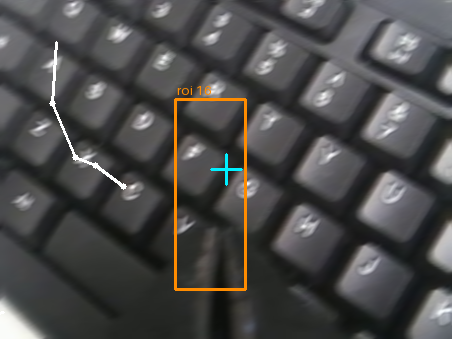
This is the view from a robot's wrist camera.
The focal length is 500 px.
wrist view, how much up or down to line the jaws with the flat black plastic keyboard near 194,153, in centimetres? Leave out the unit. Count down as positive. -2
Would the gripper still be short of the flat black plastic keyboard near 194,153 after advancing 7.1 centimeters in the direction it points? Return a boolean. false
